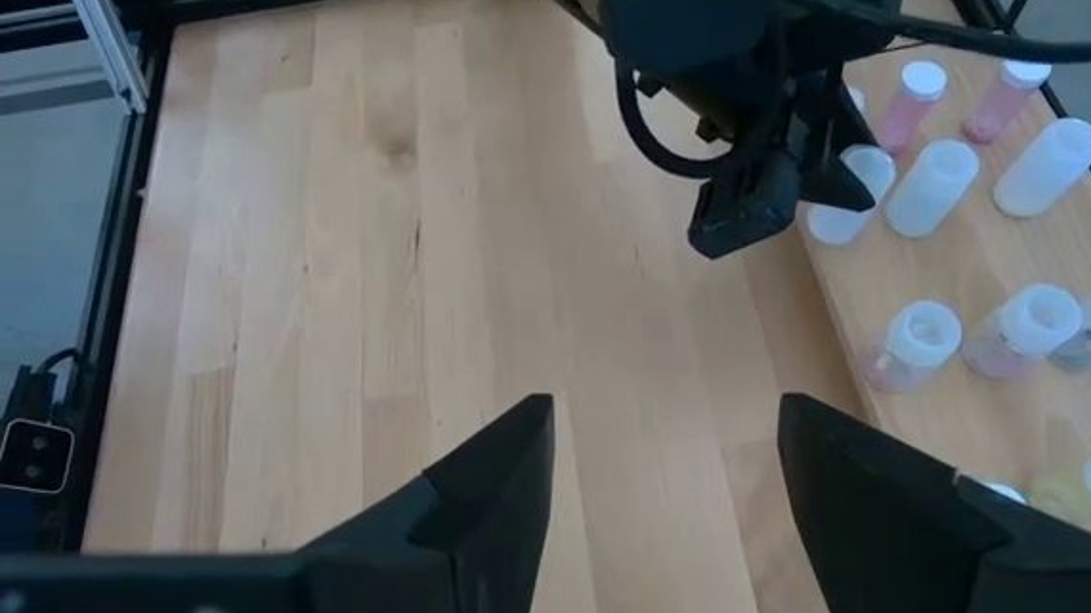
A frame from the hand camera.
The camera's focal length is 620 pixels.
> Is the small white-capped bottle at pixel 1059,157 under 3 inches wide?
yep
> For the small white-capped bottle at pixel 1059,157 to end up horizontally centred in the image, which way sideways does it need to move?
left
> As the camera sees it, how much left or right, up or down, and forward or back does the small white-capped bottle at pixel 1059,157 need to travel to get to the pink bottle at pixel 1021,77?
0.4 inches left, 2.1 inches up and 0.7 inches forward
